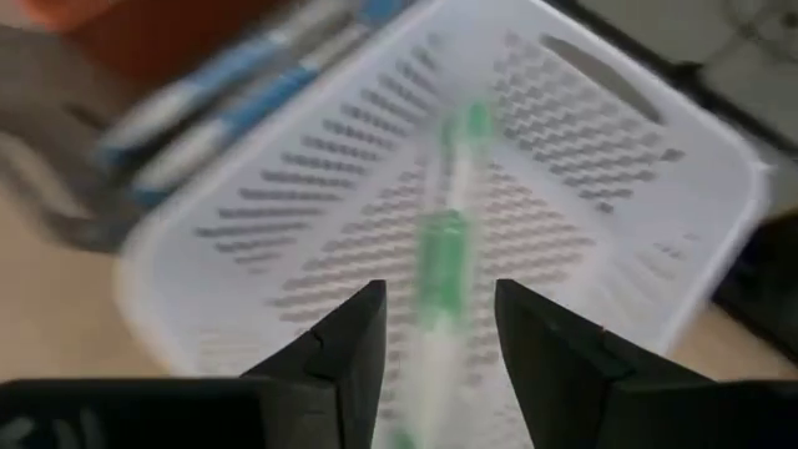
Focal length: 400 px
**How is the blue handle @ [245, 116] positioned relative to the gripper's fingertips? Answer with x, y, z in centimeters, where the camera axes are x right, y down, z forward.**
(-8.8, -7.3, 9.1)

